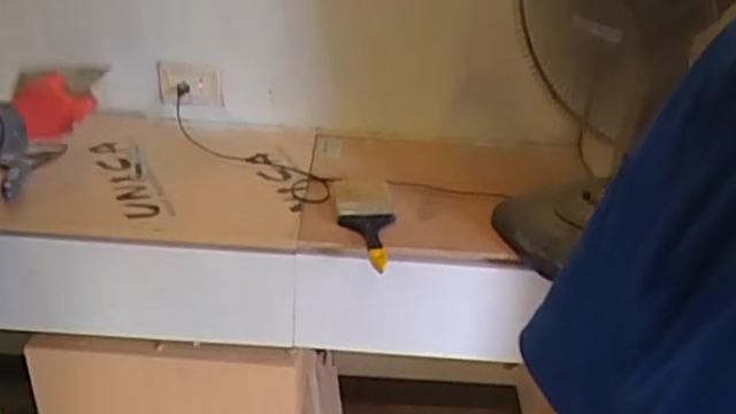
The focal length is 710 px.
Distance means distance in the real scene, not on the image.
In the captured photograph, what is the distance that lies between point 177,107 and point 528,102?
72.3 centimetres

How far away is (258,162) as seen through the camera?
1.36 meters

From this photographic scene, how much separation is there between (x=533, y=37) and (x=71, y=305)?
0.90 m

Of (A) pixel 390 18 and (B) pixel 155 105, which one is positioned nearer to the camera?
(A) pixel 390 18

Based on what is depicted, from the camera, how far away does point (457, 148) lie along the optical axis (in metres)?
1.48

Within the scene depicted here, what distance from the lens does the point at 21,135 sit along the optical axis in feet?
2.92

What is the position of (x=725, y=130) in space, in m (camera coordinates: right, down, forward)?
(0.123, -0.026, 0.246)

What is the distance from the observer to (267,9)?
1.03 metres

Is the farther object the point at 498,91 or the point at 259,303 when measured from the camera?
the point at 498,91

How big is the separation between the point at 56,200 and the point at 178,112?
1.140ft

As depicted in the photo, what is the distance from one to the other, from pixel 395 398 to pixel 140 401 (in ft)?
2.53

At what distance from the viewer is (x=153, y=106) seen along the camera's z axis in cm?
145.7

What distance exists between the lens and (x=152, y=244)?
3.859 ft

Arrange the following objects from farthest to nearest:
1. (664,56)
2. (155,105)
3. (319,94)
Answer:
1. (155,105)
2. (319,94)
3. (664,56)

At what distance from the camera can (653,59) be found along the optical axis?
1008 millimetres

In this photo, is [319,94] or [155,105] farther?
[155,105]

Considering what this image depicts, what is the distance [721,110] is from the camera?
24.9cm

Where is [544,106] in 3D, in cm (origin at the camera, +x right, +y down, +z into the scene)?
(36.9, -21.1, 149.3)

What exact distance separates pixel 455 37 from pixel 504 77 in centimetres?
16.4

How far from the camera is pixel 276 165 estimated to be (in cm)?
135.9

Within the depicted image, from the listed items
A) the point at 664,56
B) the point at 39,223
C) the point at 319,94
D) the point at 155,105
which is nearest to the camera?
the point at 664,56

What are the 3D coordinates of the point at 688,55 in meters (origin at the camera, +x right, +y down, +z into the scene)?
(0.459, -0.217, 1.022)

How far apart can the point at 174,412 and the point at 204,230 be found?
452 mm
